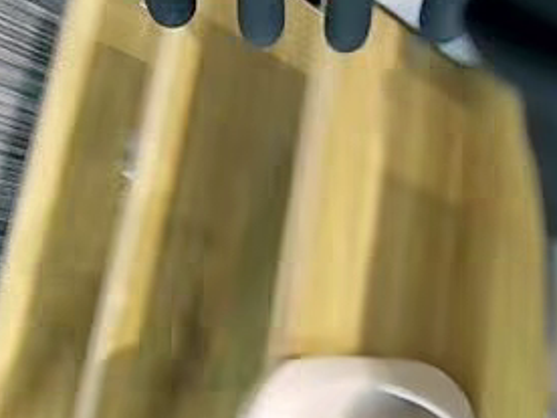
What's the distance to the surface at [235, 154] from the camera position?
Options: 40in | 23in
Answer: 23in
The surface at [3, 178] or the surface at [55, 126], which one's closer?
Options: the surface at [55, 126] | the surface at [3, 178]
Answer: the surface at [55, 126]
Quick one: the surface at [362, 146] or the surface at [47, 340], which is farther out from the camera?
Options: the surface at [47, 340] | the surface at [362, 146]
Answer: the surface at [47, 340]
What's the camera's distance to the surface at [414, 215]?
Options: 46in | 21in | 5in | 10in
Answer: 21in
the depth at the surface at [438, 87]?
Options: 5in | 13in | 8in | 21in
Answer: 21in
